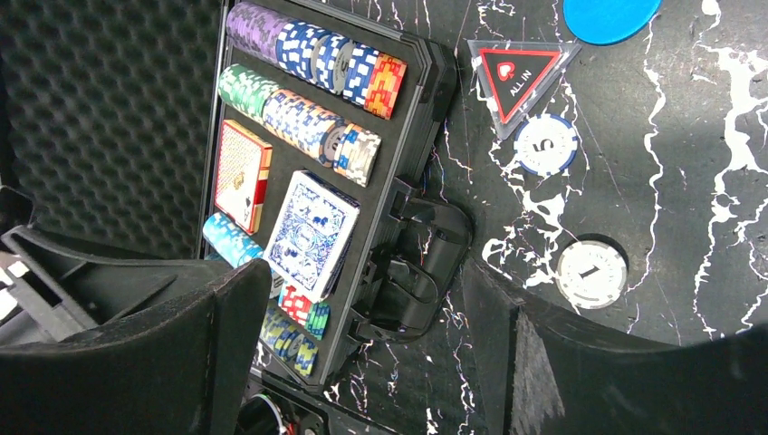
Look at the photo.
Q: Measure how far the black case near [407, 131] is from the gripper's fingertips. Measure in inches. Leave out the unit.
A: 5
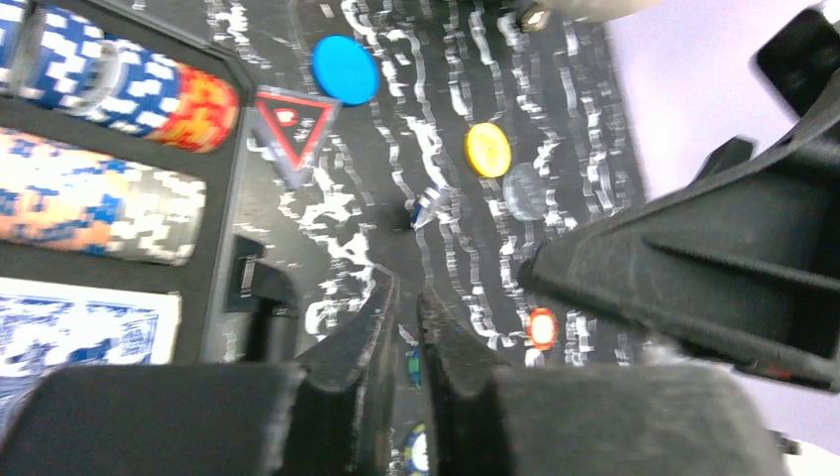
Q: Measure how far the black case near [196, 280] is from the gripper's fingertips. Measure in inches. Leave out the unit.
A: 4
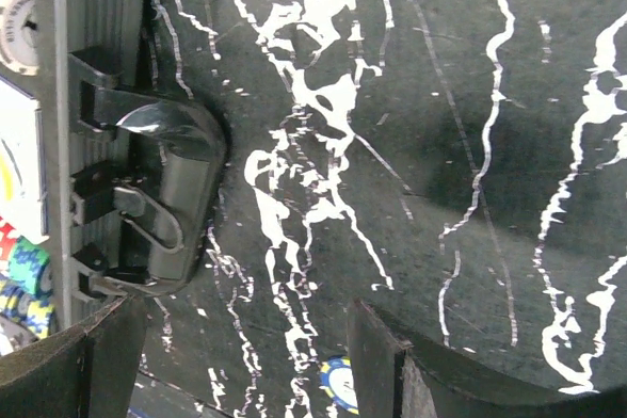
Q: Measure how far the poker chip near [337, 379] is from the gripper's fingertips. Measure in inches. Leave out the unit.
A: 5
